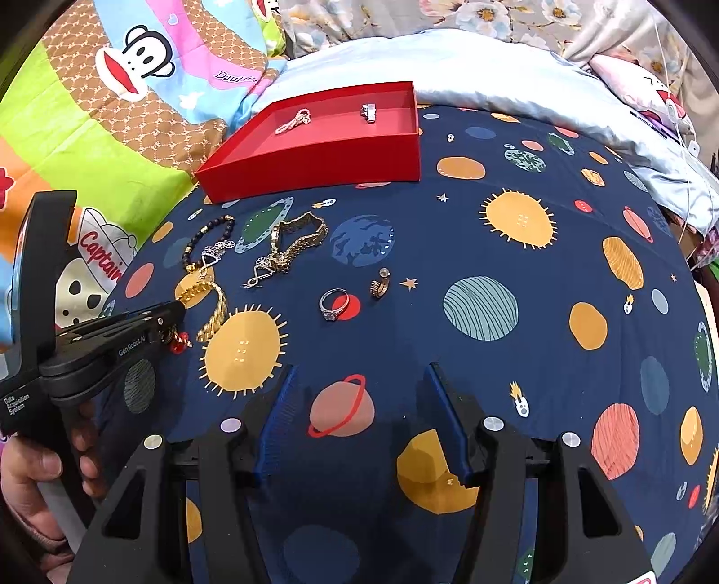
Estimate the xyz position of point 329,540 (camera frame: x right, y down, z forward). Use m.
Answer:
(-0.017, 0.125, 0.106)

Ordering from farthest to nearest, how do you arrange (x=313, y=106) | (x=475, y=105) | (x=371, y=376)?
(x=313, y=106) → (x=475, y=105) → (x=371, y=376)

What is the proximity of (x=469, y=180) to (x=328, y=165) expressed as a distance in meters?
0.134

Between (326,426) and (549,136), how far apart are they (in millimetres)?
449

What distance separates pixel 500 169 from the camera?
0.239 meters

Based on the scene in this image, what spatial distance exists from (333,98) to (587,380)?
1.592 ft

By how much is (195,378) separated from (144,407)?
62mm

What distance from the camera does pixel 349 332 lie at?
172 millimetres

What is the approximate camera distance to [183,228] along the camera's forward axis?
27.9 centimetres

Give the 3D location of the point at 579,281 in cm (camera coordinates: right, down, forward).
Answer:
(16.3, -1.6, 16.0)

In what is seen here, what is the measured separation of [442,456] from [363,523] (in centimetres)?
5.4

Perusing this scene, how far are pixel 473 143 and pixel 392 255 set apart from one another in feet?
0.678

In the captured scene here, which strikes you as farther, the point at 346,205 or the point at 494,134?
the point at 494,134

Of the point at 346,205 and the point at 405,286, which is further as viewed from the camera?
the point at 346,205

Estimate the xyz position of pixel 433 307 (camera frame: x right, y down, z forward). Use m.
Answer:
(0.046, 0.003, 0.172)

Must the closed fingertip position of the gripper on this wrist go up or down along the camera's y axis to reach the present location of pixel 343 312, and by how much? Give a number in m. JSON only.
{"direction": "up", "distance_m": 0.030}

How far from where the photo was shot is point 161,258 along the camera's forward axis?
256 mm

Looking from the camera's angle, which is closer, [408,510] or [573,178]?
[408,510]

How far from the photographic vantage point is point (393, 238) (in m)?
0.208

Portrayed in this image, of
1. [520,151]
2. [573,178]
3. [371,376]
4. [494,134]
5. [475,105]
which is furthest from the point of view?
[475,105]

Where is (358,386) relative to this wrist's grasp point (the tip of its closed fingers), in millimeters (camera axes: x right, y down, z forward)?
(-3, 11, 23)

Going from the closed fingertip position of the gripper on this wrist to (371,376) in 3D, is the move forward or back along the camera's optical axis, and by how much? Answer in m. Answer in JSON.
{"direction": "forward", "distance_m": 0.025}

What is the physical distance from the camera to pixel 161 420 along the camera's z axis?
6.08 inches

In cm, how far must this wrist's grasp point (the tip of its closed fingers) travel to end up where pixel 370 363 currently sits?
3.0

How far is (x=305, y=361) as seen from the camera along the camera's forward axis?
0.166m

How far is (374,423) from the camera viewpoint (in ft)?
0.457

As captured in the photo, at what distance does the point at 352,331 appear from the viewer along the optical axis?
17.2 centimetres
